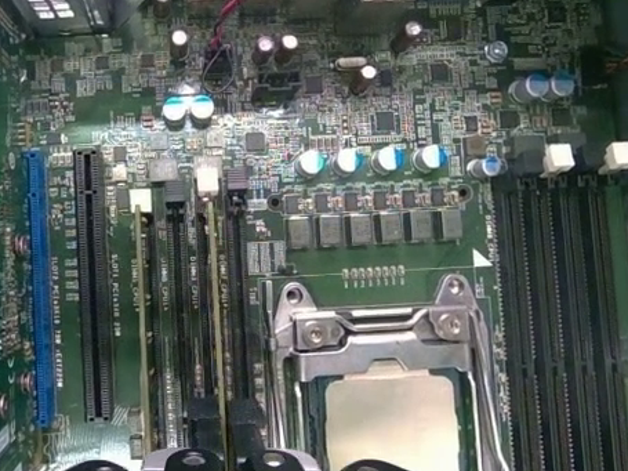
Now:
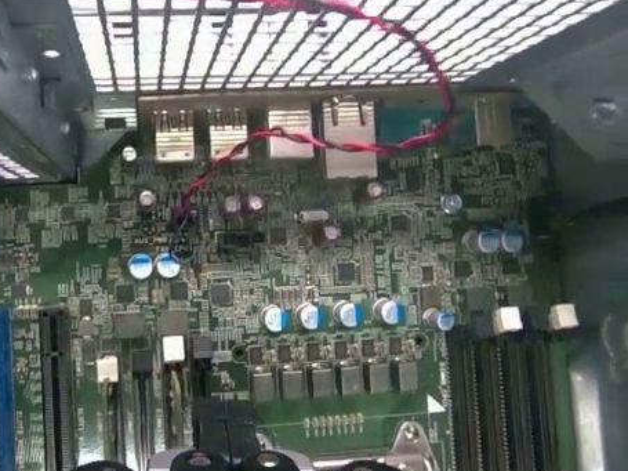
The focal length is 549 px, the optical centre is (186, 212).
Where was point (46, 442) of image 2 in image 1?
[80, 284]
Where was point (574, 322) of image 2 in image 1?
out of view
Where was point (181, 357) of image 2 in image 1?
[216, 189]
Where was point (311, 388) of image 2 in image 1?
[349, 237]
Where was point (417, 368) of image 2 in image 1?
[461, 218]
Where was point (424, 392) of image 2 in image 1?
[469, 246]
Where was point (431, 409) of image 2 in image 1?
[477, 263]
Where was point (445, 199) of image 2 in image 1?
[489, 47]
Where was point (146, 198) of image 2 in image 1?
[179, 37]
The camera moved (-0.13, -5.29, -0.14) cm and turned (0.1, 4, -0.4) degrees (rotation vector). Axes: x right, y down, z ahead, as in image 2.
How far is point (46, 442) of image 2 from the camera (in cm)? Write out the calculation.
Match in image 1: (80, 284)
Lens distortion: small
Corrected for the turn = (80, 284) rotated by (-0.1, -4, 0.4) degrees = (39, 285)
Shift in y = 285 - 442 = -157 px
Pixels from centre = 285 - 212 = 73 px
Depth = (focal length × move down - pixels from centre × move ahead) / shift = (549 × (-5.29) - 73 × (-0.14)) / (-157) = (-2904.21 - (-10.22)) / (-157) = -2893.99 / (-157) = 18.4 cm
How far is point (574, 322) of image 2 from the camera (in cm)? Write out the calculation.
Match in image 1: out of view, so can't triangulate
Depth by eye ≈ 18.3 cm
